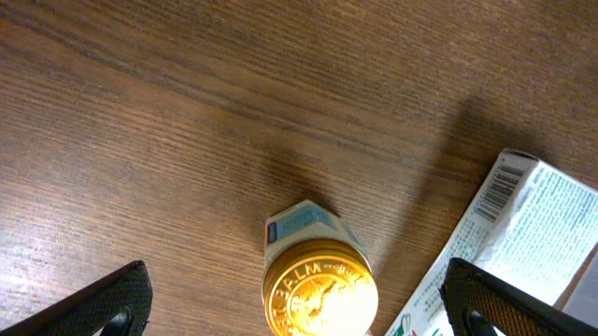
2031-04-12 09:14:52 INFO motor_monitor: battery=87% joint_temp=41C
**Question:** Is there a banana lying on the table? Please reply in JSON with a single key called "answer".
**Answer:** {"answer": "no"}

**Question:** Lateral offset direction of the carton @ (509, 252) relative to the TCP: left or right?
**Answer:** right

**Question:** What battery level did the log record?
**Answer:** The log recorded a battery level of 87%.

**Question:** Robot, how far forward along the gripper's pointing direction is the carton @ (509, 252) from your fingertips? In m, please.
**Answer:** 0.028 m

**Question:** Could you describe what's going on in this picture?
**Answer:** A brown wood-grain surface is seen from above, with dark gripper tips poking in at the bottom left and bottom right. Near the bottom middle stands a small container with a shiny orange-gold lid, and a white box-like item with a barcode lies at the right. Most of the rest of the surface is bare.

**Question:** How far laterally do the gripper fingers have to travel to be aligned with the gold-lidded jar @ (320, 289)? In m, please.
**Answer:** 0.008 m to the right

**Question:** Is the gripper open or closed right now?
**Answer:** The gripper is open, with its two dark tips well apart.

